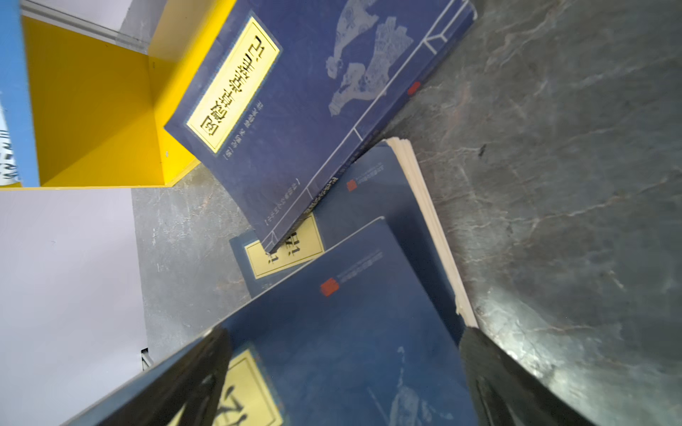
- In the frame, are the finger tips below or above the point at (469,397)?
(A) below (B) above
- (B) above
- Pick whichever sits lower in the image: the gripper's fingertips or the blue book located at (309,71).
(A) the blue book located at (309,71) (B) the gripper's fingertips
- (B) the gripper's fingertips
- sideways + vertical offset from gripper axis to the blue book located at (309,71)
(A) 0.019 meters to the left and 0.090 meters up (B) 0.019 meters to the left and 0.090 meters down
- (A) 0.019 meters to the left and 0.090 meters up
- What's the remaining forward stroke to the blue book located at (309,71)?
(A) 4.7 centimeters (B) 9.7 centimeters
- (B) 9.7 centimeters
